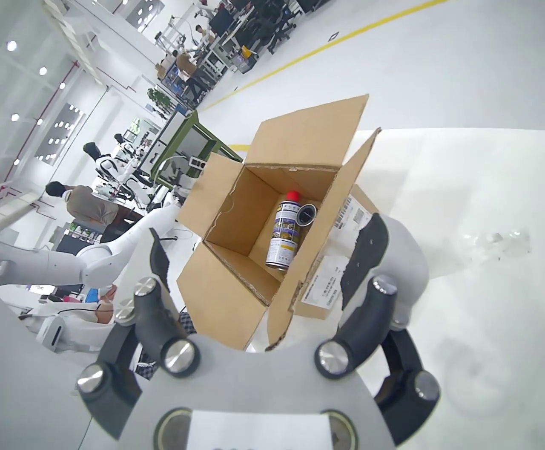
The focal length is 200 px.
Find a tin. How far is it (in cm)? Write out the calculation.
Location: (308, 214)
Edge pixels: (304, 226), (308, 204)
Span in pixels = √((308 − 304)² + (226 − 204)²) = 22 px
Real span ≈ 5.1 cm
Distance from the camera = focal length × real span / span in pixels = 200 × 5.1 / 22 = 46.4 cm
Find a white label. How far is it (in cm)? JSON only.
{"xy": [328, 281], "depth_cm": 34.3}
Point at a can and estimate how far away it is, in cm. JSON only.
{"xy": [284, 238], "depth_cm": 46.5}
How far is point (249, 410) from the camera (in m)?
0.047
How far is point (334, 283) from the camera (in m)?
0.357
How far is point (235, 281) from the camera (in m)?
0.362
